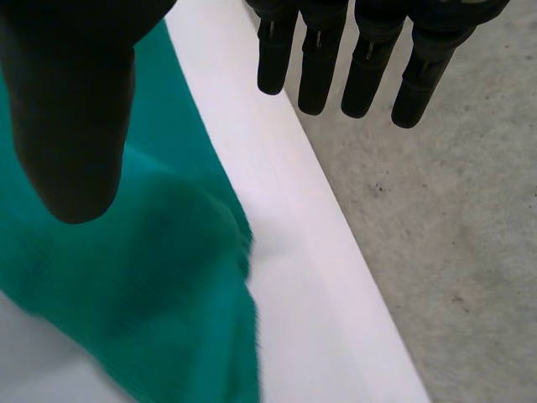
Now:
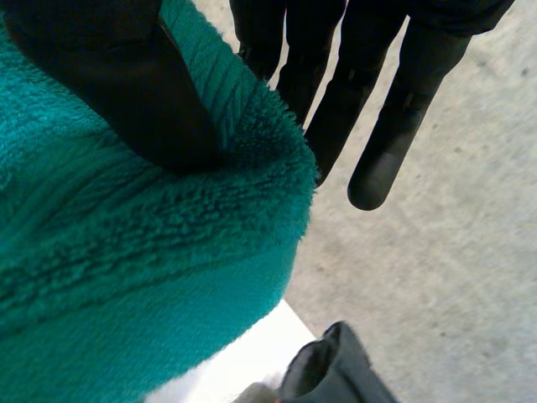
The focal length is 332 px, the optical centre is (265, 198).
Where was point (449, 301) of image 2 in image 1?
out of view
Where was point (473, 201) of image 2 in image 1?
out of view
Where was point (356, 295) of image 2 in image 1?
[504, 354]
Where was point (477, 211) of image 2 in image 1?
out of view
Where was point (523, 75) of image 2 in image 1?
out of view
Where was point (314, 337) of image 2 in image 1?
[418, 382]
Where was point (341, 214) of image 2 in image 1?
[520, 239]
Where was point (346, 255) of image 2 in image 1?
[506, 296]
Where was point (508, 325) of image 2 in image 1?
out of view
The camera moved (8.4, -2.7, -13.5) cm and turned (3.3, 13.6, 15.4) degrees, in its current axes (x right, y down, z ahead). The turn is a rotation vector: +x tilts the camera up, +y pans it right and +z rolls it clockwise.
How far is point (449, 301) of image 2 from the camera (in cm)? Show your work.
Match in image 1: out of view, so can't triangulate
Depth ≈ 56.3 cm
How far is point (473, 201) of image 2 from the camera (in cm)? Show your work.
Match in image 1: out of view, so can't triangulate
Depth ≈ 51.7 cm
